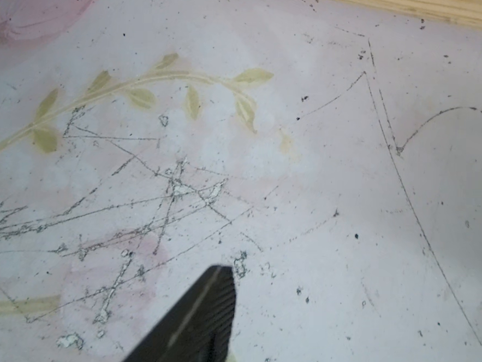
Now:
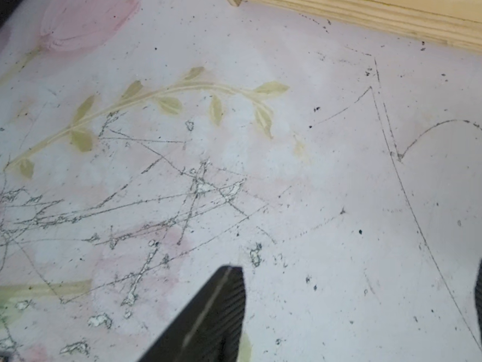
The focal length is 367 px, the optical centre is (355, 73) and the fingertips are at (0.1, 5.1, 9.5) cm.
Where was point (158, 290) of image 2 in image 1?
[133, 305]
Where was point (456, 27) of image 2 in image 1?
[460, 2]
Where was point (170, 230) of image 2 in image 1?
[145, 238]
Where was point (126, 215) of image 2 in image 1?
[96, 223]
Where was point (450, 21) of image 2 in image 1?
out of view
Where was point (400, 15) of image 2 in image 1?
out of view
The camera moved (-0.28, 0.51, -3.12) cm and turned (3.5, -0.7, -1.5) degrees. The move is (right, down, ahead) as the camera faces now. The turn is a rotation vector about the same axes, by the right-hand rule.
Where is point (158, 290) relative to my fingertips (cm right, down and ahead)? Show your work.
In image 1: (133, 305)
Lens distortion: small
Corrected for the turn = (133, 305) rotated by (-3.5, 0.7, 1.5) degrees = (124, 330)
Parallax in y = 330 - 290 = 40 px
Pixels from centre = 330 - 73 = 257 px
Depth = (focal length · move down - pixels from centre · move ahead) / parallax = (367 · 0.51 - 257 · (-3.12)) / 40 = (187.17 - (-801.84)) / 40 = 989.01 / 40 = 24.7 cm
Right of the camera ≈ -13.3 cm
Down from the camera ≈ 13.6 cm
From the fingertips = (right, down, depth) - fingertips = (-13.3, 13.6, 24.7) - (0.1, 5.1, 9.5) = (-13.4, 8.5, 15.2) cm
Is that point where the fingertips would close? no
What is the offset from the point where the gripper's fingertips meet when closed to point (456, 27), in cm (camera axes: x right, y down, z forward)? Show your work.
In image 1: (460, 2)
Lens distortion: small
Corrected for the turn = (460, 2) rotated by (-3.5, 0.7, 1.5) degrees = (465, 28)
Parallax in x = 465 - 456 = 9 px, too small to triangulate
Estimated depth ≈ 26.2 cm
Right of the camera ≈ 7.2 cm
Down from the camera ≈ -3.0 cm
From the fingertips = (right, down, depth) - fingertips = (7.2, -3.0, 26.2) - (0.1, 5.1, 9.5) = (7.1, -8.1, 16.7) cm
Is that point where the fingertips would close? no
